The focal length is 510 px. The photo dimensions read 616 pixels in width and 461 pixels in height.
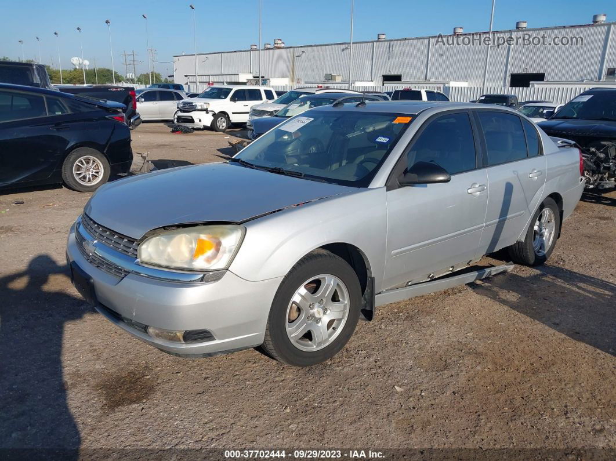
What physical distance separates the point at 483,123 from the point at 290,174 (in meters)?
1.91

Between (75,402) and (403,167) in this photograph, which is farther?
(403,167)

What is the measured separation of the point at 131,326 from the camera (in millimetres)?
2926

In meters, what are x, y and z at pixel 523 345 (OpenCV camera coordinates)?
(1.57, 0.84, 3.68)

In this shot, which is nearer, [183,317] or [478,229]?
[183,317]

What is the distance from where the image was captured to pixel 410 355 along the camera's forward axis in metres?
3.49

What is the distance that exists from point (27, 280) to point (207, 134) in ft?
48.7

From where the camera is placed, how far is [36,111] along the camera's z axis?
24.0 feet

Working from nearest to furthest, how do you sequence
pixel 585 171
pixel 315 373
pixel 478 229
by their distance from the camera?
1. pixel 315 373
2. pixel 478 229
3. pixel 585 171

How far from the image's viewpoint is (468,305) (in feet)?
14.3

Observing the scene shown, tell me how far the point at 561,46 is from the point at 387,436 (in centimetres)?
4041

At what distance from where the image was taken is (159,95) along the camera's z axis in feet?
76.5

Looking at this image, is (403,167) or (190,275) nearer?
(190,275)

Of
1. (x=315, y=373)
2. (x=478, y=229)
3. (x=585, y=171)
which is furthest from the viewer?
(x=585, y=171)

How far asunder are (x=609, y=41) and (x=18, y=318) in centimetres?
3942

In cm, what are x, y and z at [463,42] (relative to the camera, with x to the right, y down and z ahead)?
(1245, -1512, 4059)

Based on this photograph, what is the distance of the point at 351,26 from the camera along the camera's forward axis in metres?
40.2

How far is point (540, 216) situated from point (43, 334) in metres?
4.68

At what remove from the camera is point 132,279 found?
281cm

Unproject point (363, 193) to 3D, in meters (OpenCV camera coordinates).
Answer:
(0.37, -0.25, 3.39)

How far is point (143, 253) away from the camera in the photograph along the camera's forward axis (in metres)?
2.84

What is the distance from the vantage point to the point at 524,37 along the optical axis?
123 feet

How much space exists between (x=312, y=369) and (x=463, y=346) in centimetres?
115
